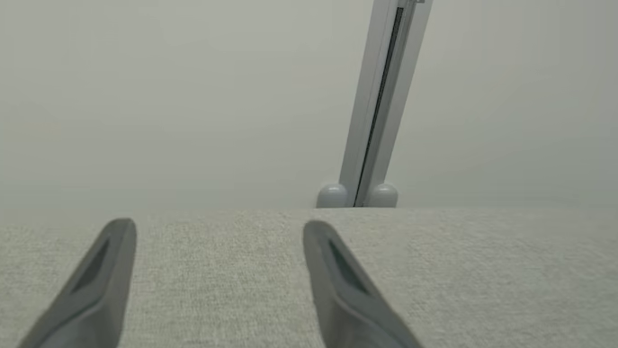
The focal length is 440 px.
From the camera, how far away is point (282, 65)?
523mm

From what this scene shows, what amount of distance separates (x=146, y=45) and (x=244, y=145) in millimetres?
164

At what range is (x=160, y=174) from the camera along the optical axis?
54.0 cm

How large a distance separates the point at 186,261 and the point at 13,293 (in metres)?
0.079

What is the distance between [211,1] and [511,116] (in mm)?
411

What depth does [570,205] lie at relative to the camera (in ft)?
2.365

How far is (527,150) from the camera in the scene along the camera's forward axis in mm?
660

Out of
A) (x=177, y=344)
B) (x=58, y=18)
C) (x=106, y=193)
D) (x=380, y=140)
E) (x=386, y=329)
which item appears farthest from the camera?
(x=380, y=140)

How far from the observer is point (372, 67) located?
1.826ft

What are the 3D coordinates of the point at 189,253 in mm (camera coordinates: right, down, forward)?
(-61, 41, 219)

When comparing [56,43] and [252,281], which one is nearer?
[252,281]

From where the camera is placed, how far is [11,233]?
0.220 metres

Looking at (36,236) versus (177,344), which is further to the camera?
(36,236)

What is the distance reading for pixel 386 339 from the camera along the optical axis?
7.4 centimetres

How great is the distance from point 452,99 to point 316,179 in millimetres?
196

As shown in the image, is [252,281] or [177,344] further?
[252,281]

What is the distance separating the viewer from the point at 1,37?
429 mm

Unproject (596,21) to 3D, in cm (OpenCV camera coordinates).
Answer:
(34.3, -18.3, 59.9)

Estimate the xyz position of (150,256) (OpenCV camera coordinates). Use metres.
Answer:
(-0.080, 0.042, 0.213)

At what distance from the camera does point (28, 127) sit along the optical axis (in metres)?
0.473

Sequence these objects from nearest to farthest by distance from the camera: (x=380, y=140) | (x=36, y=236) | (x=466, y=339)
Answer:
(x=466, y=339)
(x=36, y=236)
(x=380, y=140)

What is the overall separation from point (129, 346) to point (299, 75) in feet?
1.393

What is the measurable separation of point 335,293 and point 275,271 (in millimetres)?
134
